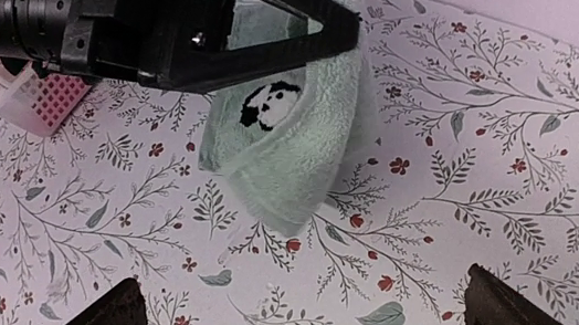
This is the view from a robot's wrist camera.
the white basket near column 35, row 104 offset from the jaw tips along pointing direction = 25.8 centimetres
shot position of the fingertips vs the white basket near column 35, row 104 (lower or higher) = Lower
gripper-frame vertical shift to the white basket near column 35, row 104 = 5.8 centimetres down
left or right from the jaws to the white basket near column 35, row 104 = Left
